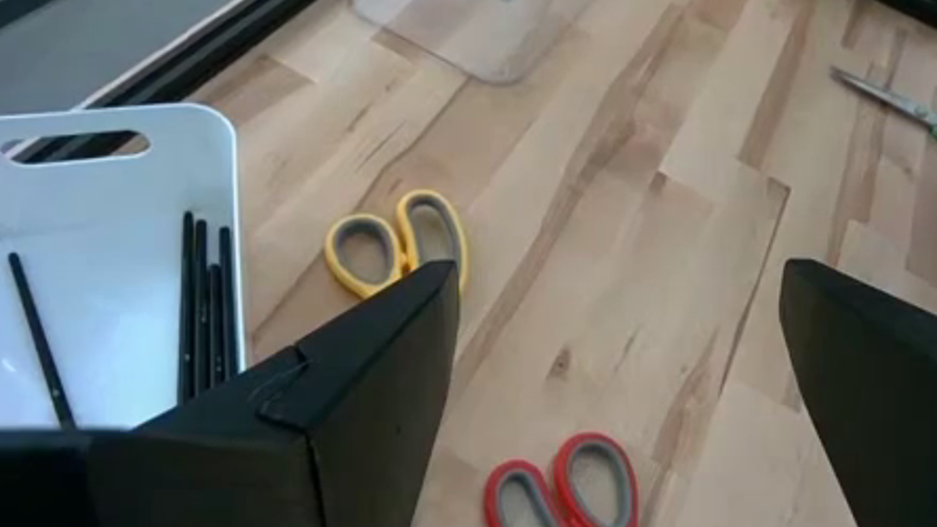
**Question:** Ignoring left-right and up-down, how far ahead of the fingers along the approach axis is the yellow-handled scissors @ (428, 241)?
**Answer:** 0.254 m

**Question:** For the next grasp on the yellow-handled scissors @ (428, 241), shift left or shift right?
**Answer:** left

**Question:** how far forward along the gripper's pointing direction is the red-handled scissors @ (569, 506) relative to the finger tips
**Answer:** 0.143 m

**Question:** By how much, and which way, is the red-handled scissors @ (569, 506) off to the side of the gripper?
**Answer:** left by 0.008 m

